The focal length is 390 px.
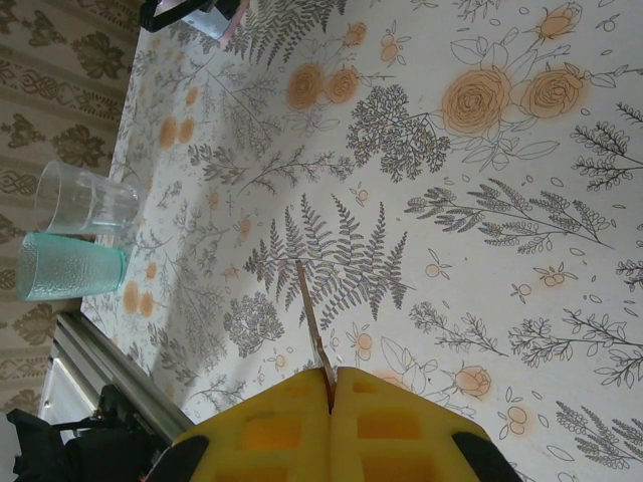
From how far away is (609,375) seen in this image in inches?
7.01

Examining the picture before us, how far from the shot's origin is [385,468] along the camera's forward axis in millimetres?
59

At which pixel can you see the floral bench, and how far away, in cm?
[502,252], 21.3 cm

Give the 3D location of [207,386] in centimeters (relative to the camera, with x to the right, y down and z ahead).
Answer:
(-10.9, 13.5, 36.3)

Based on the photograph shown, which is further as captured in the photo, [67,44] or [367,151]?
[67,44]

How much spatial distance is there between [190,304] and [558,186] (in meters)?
0.33

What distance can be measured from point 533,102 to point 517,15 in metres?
0.06

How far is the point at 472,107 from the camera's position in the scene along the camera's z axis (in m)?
0.23

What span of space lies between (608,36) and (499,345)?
166 millimetres

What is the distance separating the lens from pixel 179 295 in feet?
1.34

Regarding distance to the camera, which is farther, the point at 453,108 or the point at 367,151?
the point at 367,151

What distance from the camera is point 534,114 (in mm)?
210

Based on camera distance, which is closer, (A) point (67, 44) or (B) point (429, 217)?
(B) point (429, 217)

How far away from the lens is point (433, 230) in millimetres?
240

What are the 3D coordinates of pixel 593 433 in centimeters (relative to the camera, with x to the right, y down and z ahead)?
(12.4, 8.9, 17.9)

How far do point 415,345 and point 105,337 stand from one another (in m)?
0.45

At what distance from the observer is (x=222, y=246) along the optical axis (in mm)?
371

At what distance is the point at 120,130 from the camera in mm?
550

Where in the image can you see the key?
(313, 323)
